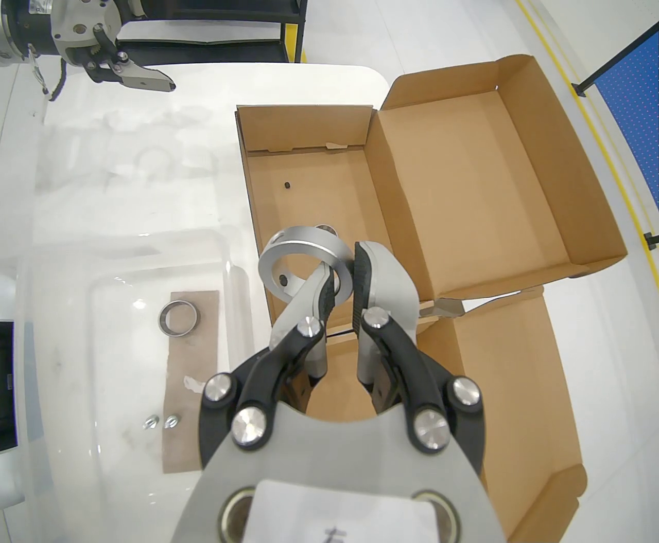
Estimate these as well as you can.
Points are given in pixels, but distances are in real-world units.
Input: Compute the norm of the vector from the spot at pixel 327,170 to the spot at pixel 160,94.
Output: 28.9 centimetres.
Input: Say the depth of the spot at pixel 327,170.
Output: 40.9 centimetres.
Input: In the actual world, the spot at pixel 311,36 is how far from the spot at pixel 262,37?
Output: 35.0 centimetres.
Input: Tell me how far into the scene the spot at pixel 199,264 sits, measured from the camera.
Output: 32.9 centimetres.
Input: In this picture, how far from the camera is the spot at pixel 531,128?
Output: 35.6 centimetres.
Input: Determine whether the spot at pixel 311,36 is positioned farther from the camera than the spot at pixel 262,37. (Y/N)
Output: Y.
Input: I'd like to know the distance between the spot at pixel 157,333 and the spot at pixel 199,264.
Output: 9.8 centimetres.
